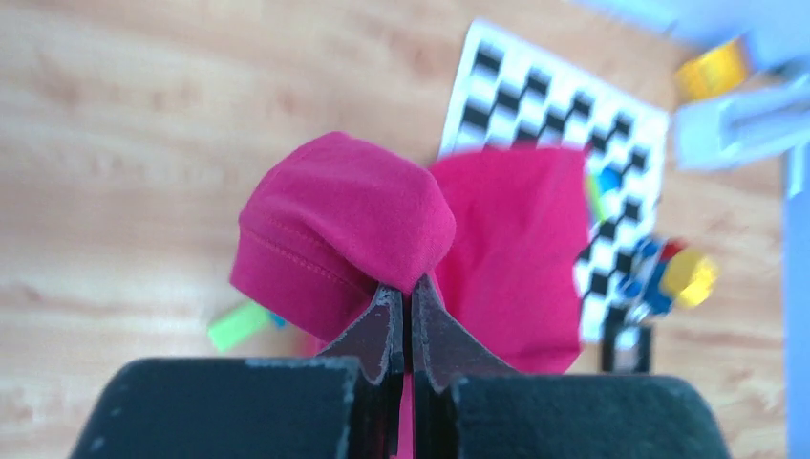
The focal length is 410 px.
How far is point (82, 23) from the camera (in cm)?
35.4
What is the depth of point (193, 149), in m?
0.378
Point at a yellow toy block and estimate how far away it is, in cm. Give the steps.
Pixel: (690, 274)
Opposite edges: (672, 296), (707, 257)
Span in the image = √((707 - 672)² + (296 - 257)²) = 52 px
True span ≈ 6.3 cm
Distance = focal length × true span / span in the image = 410 × 6.3 / 52 = 49.7 cm
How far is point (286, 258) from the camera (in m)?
0.141
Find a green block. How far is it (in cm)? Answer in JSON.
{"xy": [243, 322], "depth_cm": 36.1}
